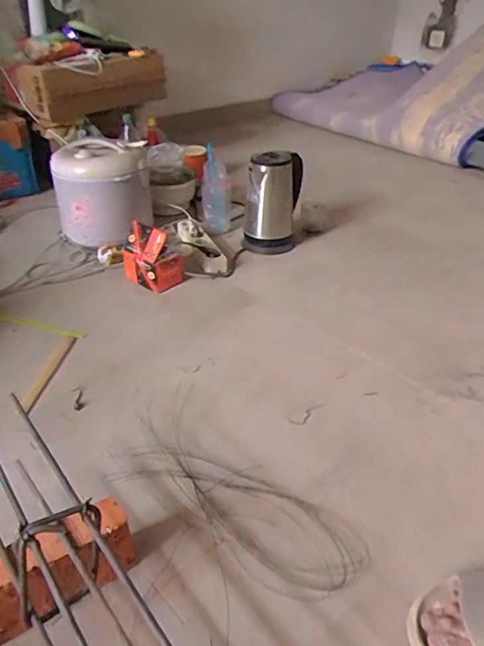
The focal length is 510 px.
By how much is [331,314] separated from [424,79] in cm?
156.7

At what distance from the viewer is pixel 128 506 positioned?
2.419ft

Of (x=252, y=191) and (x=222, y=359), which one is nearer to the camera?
(x=222, y=359)

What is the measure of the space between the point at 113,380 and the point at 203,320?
0.277 meters

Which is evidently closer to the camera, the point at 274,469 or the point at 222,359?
the point at 274,469

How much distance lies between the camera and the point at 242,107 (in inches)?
101.87

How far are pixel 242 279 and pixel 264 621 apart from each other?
82.5 cm

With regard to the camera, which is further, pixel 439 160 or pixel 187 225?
pixel 439 160

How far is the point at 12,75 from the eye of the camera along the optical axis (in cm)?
155.9

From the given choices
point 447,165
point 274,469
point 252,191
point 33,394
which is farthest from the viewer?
point 447,165

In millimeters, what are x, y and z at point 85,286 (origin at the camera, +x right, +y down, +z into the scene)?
(-383, -88, 1258)

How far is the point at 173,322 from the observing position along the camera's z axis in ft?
3.825

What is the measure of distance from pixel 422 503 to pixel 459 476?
0.268ft

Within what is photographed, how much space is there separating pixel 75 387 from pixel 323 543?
0.510 m

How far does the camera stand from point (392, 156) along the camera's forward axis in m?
1.943

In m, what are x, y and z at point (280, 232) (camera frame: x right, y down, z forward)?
(0.104, -0.248, 1.410)

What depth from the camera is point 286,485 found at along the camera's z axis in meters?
0.785

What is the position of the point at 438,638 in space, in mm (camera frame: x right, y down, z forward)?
(222, 357, 583)

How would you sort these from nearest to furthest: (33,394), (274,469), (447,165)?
(274,469) → (33,394) → (447,165)

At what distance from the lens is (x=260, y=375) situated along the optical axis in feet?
3.232

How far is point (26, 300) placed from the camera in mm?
1186

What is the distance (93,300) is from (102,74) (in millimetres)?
714

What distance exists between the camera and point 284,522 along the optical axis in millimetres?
732
